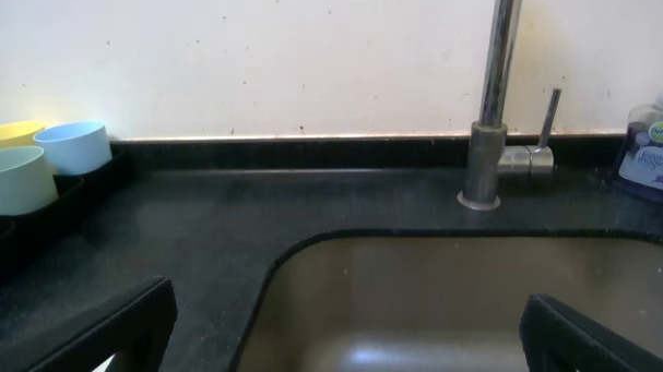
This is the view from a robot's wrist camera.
Q: The gripper tips — how far from the faucet at pixel <496, 159>? No need to be exact. Reply in plain English.
A: roughly 0.33 m
